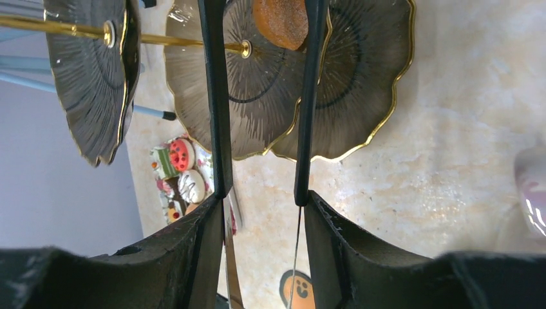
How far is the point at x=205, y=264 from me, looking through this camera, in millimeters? About 94 mm.
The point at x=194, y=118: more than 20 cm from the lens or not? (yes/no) Yes
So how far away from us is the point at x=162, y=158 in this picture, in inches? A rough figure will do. I'd estimate 24 in.
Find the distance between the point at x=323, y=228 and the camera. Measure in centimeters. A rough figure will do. 10 cm from the camera.
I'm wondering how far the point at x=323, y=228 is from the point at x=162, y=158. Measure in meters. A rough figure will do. About 0.58 m apart.
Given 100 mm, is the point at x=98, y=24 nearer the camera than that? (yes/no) No
